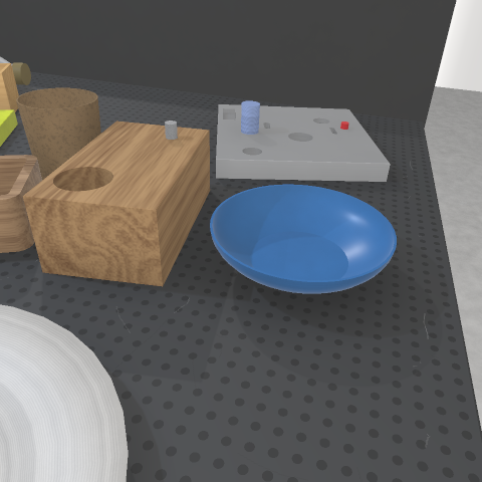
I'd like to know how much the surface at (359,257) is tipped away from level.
Approximately 31°.

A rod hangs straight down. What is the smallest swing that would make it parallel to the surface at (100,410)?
Approximately 77°.

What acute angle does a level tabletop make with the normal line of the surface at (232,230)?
Approximately 50°.

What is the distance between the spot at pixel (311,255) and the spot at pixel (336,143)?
Approximately 21.9 centimeters.

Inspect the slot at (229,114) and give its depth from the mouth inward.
Approximately 0.6 centimeters.

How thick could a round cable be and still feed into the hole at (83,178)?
Approximately 4.0 centimeters.

